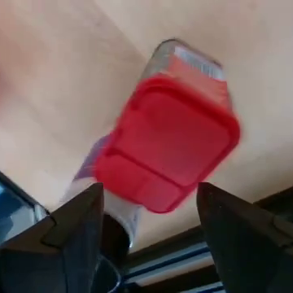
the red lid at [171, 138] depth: 0.11 meters
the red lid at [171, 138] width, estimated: 0.05 meters
